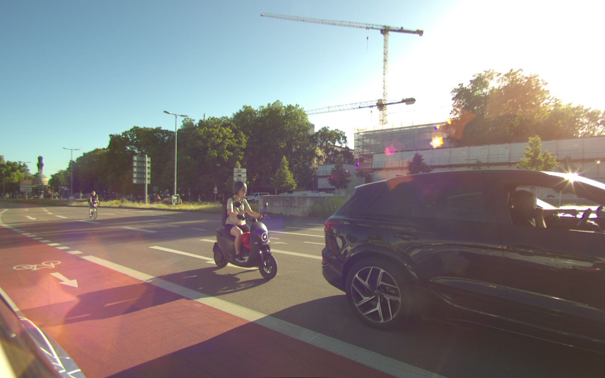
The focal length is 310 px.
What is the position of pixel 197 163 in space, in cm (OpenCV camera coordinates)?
(-2051, -481, 6444)

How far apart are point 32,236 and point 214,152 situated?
48816mm

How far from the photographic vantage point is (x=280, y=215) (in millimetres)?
17621

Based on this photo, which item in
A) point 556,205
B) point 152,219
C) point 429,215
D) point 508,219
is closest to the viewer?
point 508,219

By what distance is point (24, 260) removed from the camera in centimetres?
713

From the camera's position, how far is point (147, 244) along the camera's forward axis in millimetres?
9129

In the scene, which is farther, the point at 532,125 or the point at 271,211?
the point at 532,125

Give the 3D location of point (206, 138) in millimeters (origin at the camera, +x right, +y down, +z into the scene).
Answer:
(-17970, -9442, 61752)

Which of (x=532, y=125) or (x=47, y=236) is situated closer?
(x=47, y=236)

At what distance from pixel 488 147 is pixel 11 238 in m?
49.3

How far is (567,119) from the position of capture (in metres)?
54.4

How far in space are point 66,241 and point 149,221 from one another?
6.93 meters

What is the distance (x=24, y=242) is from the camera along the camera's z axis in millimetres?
10029

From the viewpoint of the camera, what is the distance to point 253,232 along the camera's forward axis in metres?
5.93

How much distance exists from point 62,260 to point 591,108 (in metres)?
76.2

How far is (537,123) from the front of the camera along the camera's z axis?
5043cm

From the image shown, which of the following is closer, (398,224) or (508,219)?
(508,219)

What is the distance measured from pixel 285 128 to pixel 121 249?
238 feet

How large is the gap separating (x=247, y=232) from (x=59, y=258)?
16.2 feet

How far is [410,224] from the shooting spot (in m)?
3.17

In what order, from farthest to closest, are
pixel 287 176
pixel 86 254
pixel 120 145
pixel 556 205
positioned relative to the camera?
pixel 120 145
pixel 287 176
pixel 86 254
pixel 556 205

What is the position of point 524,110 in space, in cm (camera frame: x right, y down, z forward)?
(3355, -1111, 4646)

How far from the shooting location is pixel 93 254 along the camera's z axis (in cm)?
774
